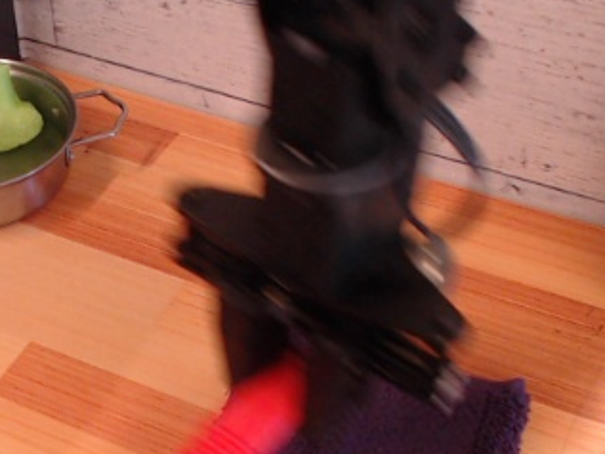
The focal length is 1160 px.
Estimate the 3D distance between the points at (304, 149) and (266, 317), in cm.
8.0
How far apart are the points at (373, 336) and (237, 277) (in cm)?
4.6
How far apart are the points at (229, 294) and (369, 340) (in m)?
0.05
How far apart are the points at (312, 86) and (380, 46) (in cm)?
2.0
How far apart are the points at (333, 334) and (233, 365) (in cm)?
4.9
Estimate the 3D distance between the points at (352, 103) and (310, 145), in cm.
2.1
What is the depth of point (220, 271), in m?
0.36
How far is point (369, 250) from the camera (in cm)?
34.4
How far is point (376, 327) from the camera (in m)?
0.34
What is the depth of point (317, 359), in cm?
35.0
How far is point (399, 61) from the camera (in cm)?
27.7
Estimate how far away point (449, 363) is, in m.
0.34
